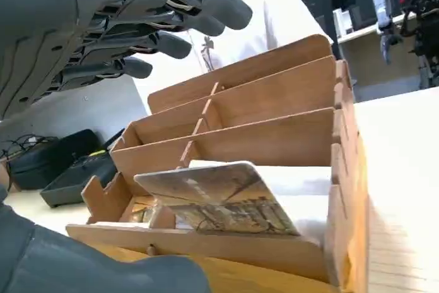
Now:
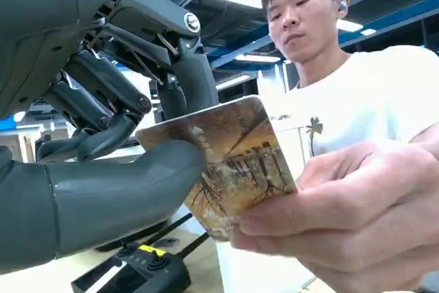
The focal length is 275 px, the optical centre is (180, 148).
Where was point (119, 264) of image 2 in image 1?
[78, 169]
